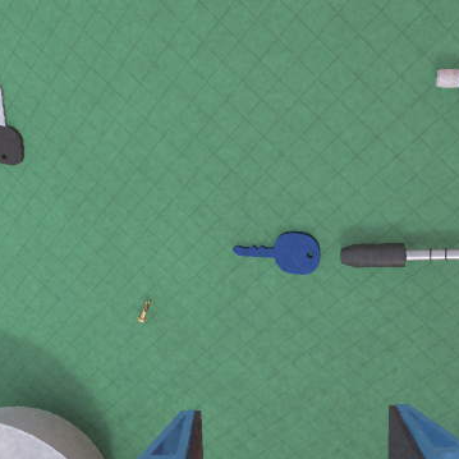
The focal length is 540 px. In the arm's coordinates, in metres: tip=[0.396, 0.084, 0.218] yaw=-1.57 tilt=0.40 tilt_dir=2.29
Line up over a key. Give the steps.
Key: at (288, 252)
Spot straight below the gripper: (370, 166)
Error right in the image ~ -0.042 m
Error up in the image ~ -0.054 m
Image right, in the arm's axes = (cos(yaw), sin(yaw)) = (cos(-1.57), sin(-1.57)) = (0.001, -1.000)
Image up, in the arm's axes = (-sin(yaw), cos(yaw)) = (1.000, 0.001)
Move = error right * image right + error up * image up = -0.042 * (0.001, -1.000) + (-0.054) * (1.000, 0.001) = (-0.054, 0.042) m
New position = tip + move = (0.396, 0.084) + (-0.054, 0.042) = (0.342, 0.126) m
Distance to move = sqrt((-0.054)**2 + 0.042**2) = 0.068 m
Lined up before moving (within 0.02 m)? 0.068 >= 0.02, so no
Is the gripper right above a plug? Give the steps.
Plug: at (394, 255)
Spot straight below the gripper: (370, 166)
Error right in the image ~ 0.016 m
Error up in the image ~ -0.044 m
Image right, in the arm's axes = (cos(yaw), sin(yaw)) = (cos(-1.57), sin(-1.57)) = (0.001, -1.000)
Image up, in the arm's axes = (-sin(yaw), cos(yaw)) = (1.000, 0.001)
Move = error right * image right + error up * image up = 0.016 * (0.001, -1.000) + (-0.044) * (1.000, 0.001) = (-0.044, -0.016) m
New position = tip + move = (0.396, 0.084) + (-0.044, -0.016) = (0.352, 0.068) m
Distance to move = sqrt((-0.044)**2 + (-0.016)**2) = 0.047 m
Lined up (within 0.02 m)? 0.047 >= 0.02, so no
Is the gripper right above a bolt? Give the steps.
Bolt: at (145, 311)
Spot straight below the gripper: (370, 166)
Error right in the image ~ -0.140 m
Error up in the image ~ -0.109 m
Image right, in the arm's axes = (cos(yaw), sin(yaw)) = (cos(-1.57), sin(-1.57)) = (0.001, -1.000)
Image up, in the arm's axes = (-sin(yaw), cos(yaw)) = (1.000, 0.001)
Move = error right * image right + error up * image up = -0.140 * (0.001, -1.000) + (-0.109) * (1.000, 0.001) = (-0.109, 0.140) m
New position = tip + move = (0.396, 0.084) + (-0.109, 0.140) = (0.287, 0.224) m
Distance to move = sqrt((-0.109)**2 + 0.140**2) = 0.177 m
Lined up (within 0.02 m)? 0.177 >= 0.02, so no
